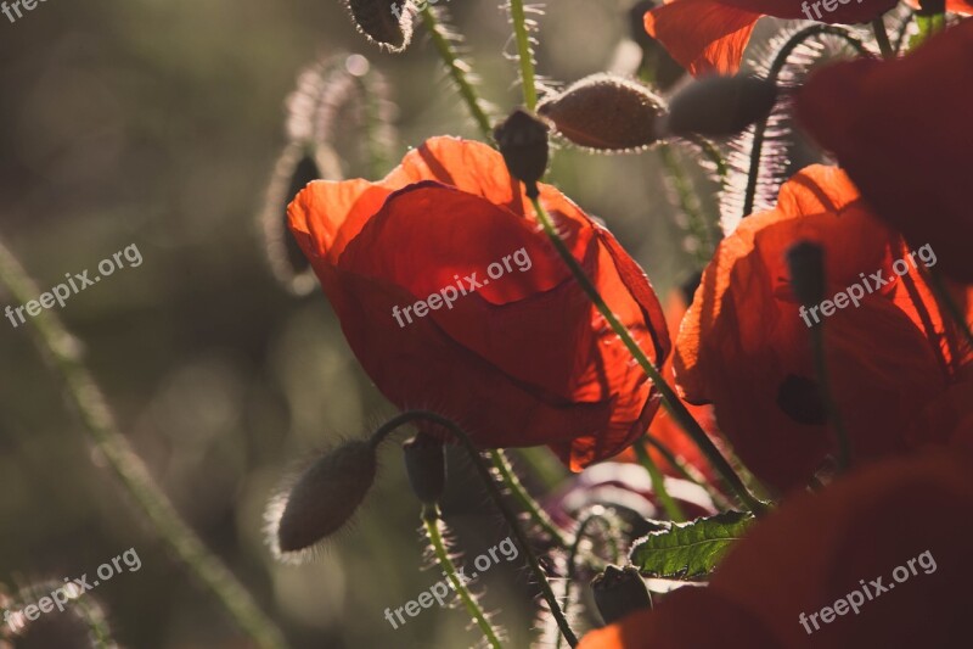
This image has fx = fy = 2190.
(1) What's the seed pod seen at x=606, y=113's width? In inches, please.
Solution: 0.5 in
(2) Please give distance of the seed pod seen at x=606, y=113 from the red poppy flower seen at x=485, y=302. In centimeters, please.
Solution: 3.8 cm
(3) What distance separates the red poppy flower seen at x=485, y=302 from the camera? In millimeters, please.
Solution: 334 mm
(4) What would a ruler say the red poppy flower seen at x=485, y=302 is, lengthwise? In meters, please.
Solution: 0.063 m
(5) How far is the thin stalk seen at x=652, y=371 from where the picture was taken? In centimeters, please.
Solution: 31.2 cm
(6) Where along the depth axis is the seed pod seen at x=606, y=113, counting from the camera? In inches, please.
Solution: 13.7 in
